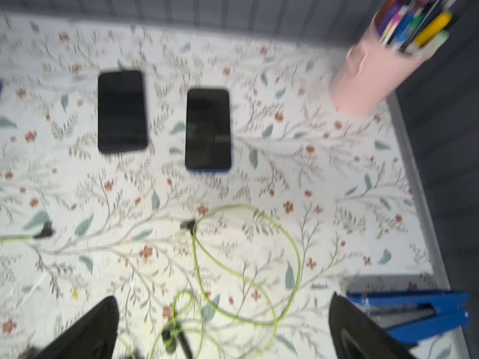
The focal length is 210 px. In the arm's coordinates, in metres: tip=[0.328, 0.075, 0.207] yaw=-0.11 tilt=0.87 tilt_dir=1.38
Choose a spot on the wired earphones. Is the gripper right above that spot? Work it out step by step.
Wired earphones: at (174, 338)
Spot straight below the gripper: (214, 294)
Error right in the image: about -0.045 m
Error up in the image: about -0.044 m
Image right, in the arm's axes = (cos(yaw), sin(yaw)) = (cos(-0.11), sin(-0.11)) = (0.994, -0.110)
Image up, in the arm's axes = (-sin(yaw), cos(yaw)) = (0.110, 0.994)
Move = error right * image right + error up * image up = -0.045 * (0.994, -0.110) + (-0.044) * (0.110, 0.994) = (-0.050, -0.039) m
New position = tip + move = (0.328, 0.075) + (-0.050, -0.039) = (0.278, 0.036) m
Length of the move = sqrt((-0.050)^2 + (-0.039)^2) = 0.063 m
Lined up (within 0.02 m)? 0.063 >= 0.02, so no
